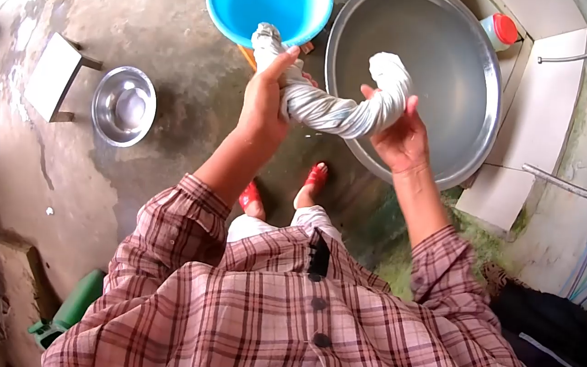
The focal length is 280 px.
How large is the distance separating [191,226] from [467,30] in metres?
0.996

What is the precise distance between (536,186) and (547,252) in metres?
0.256

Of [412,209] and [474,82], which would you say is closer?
[412,209]

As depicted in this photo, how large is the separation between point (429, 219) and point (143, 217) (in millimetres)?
378

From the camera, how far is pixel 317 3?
0.713 meters

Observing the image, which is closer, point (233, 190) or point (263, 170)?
point (233, 190)

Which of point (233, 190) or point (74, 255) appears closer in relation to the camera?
point (233, 190)

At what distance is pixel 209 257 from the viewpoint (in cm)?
34.7

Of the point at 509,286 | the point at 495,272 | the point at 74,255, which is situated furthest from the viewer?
the point at 74,255

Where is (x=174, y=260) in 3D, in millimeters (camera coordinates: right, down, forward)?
(-136, 91, 295)

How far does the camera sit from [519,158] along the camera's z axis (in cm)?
83.0

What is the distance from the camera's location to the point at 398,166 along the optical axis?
0.400m

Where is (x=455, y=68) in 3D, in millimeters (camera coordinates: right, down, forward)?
(559, -383, 798)

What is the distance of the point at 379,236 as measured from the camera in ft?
4.475

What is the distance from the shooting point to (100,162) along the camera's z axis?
116.4 centimetres

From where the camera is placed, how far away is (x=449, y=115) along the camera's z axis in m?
0.851

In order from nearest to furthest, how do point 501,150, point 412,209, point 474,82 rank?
1. point 412,209
2. point 474,82
3. point 501,150

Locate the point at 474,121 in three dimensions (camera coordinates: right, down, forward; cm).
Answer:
(63.2, -19.8, 81.8)

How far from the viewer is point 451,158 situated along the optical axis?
0.837 metres

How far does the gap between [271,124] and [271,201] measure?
99.5cm

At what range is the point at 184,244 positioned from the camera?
306mm

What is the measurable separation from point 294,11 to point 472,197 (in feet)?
3.180

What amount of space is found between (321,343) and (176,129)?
1193mm
